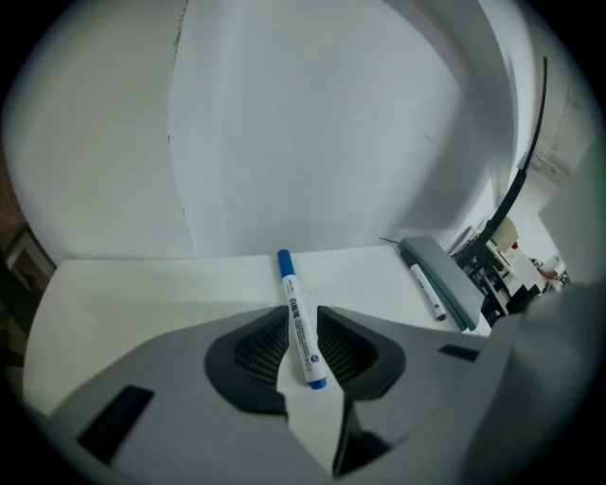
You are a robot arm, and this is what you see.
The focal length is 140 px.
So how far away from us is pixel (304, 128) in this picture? Approx. 25.0 cm
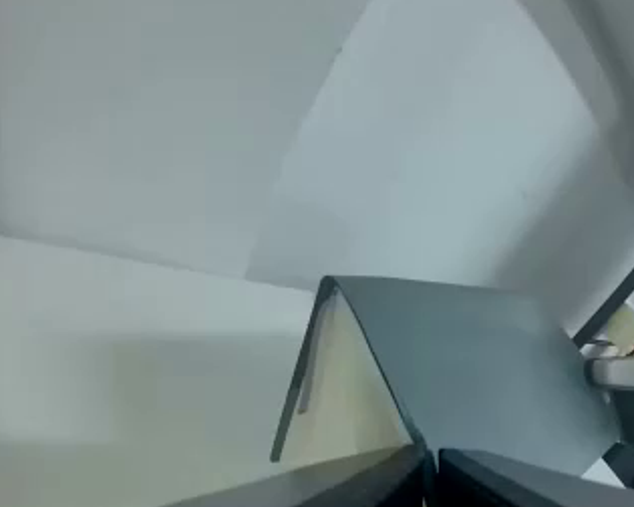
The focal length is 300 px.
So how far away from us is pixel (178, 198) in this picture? Approx. 32.9 cm
